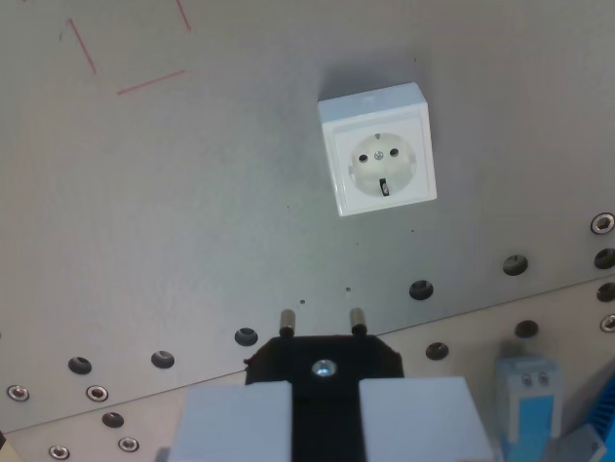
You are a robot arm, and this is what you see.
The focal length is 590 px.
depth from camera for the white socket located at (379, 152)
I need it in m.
0.357 meters from the camera.
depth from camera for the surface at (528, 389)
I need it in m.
0.442 meters from the camera.
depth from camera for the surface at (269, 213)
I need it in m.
0.414 meters from the camera.
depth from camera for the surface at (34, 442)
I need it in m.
0.509 meters from the camera.
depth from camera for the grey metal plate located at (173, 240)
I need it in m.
0.422 meters from the camera.
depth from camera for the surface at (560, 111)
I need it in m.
0.385 meters from the camera.
